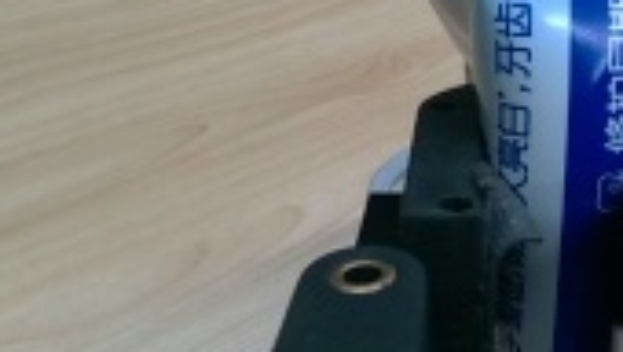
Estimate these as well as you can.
[request] farther from camera: the toothpaste tube at <573, 34> than the surface at <280, 287>?
A) No
B) Yes
[reply] A
[request] From where this photo was taken, how far away is the surface at <163, 163>?
A) 38 cm
B) 10 cm
C) 19 cm
D) 75 cm
[reply] A
[request] Seen from the camera, which is farther off, the surface at <386, 16> or the surface at <196, 196>?
A) the surface at <386, 16>
B) the surface at <196, 196>
[reply] A
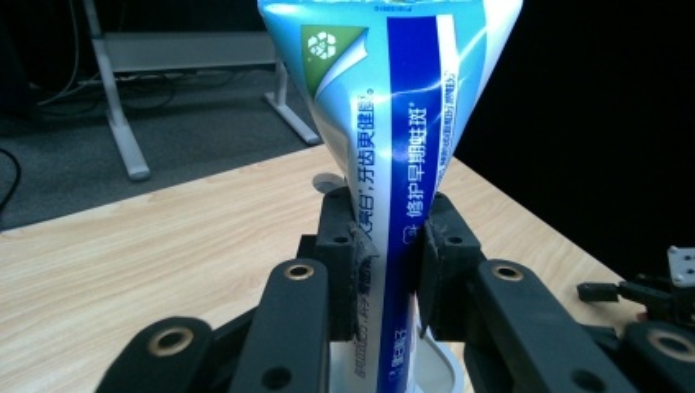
[request] farther from camera: the tube at <394, 164> than the surface at <97, 331>?
A) Yes
B) No
[reply] B
[request] From where this photo was taken, how far away is the surface at <418, 23>?
A) 2 cm
B) 1 cm
C) 4 cm
D) 7 cm
[reply] D
[request] Seen from the camera, which is farther off, the surface at <112, 49> or the surface at <81, 349>?
A) the surface at <112, 49>
B) the surface at <81, 349>
[reply] A
